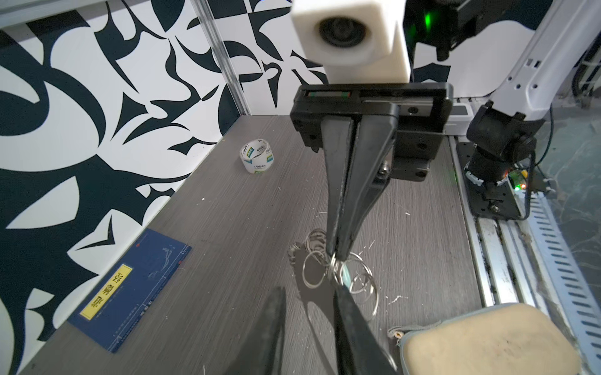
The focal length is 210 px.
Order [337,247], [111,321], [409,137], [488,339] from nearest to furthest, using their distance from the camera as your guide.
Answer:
[337,247] < [409,137] < [488,339] < [111,321]

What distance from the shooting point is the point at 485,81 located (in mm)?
590

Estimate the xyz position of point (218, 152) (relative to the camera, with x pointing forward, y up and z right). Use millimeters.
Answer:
(700, 83, -299)

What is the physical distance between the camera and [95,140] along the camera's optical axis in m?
0.461

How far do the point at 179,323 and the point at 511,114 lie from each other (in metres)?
0.633

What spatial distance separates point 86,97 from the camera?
442 mm

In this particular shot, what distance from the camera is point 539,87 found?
0.982 feet

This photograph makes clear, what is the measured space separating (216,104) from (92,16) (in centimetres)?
35.4

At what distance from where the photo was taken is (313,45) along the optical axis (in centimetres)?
8.7

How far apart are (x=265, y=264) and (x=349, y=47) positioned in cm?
39.1

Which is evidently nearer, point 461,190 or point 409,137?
point 409,137

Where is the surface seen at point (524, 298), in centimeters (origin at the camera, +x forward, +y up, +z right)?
(29.7, -15.9, 30.5)

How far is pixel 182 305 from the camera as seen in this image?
38.3 centimetres

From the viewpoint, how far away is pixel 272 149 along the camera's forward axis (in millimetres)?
653

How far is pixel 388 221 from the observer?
415 mm

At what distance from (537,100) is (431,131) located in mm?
314

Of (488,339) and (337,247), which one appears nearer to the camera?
(337,247)

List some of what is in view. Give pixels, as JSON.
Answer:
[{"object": "keyring", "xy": [330, 272]}]
